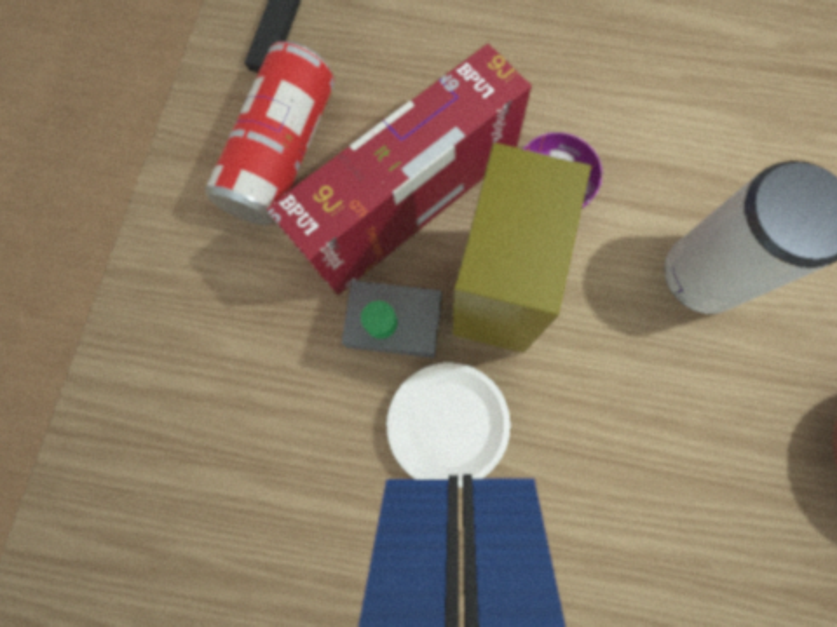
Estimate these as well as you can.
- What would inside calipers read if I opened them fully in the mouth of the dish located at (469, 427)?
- about 3 inches
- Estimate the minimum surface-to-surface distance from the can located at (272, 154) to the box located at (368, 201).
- about 1 inch
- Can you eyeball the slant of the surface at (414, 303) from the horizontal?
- about 0°
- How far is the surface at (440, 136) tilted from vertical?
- about 90°
